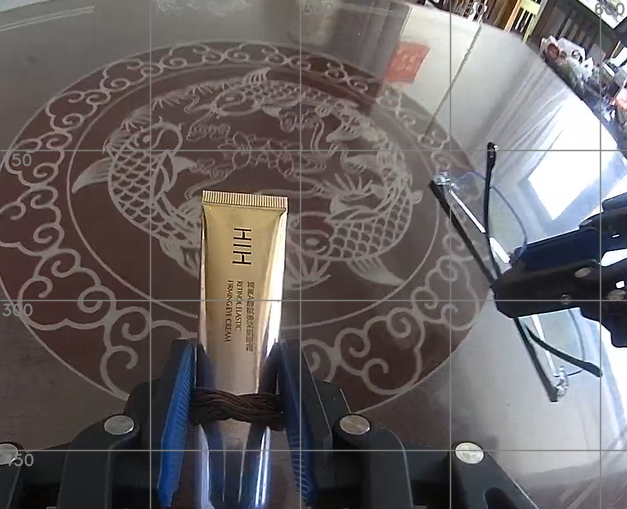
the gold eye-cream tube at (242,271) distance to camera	12.0 cm.
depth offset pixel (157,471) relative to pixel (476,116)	-30.1 cm.
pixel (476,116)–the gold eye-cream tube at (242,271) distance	35.0 cm.
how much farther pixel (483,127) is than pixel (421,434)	17.8 cm.
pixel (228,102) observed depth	27.2 cm.
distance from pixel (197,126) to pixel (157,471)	23.5 cm.
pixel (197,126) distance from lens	25.0 cm.
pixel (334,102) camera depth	30.3 cm.
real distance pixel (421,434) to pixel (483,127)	30.8 cm.
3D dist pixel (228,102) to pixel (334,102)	8.9 cm.
